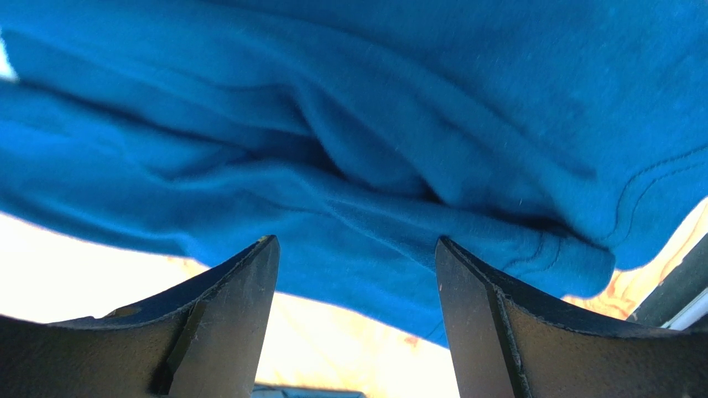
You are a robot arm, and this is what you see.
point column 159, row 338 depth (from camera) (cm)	6.1
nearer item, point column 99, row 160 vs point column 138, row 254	point column 99, row 160
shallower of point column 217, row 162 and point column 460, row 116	point column 460, row 116
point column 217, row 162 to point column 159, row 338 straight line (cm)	11.4
